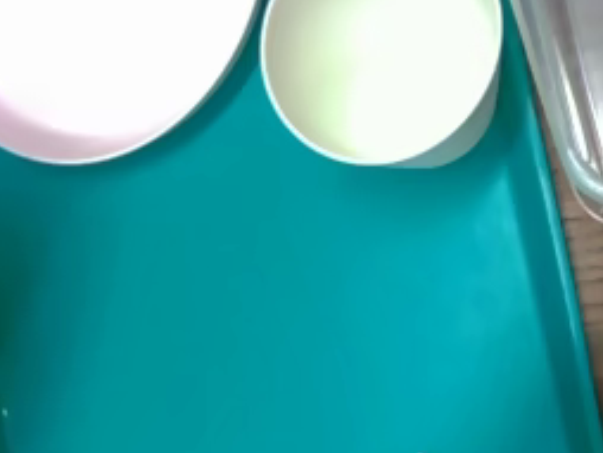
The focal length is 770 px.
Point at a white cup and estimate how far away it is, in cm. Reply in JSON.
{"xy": [385, 22], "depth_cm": 24.1}
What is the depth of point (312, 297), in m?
0.340
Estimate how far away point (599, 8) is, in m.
0.296
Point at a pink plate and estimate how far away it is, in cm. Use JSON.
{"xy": [79, 15], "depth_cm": 35.5}
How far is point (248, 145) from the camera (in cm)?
34.2
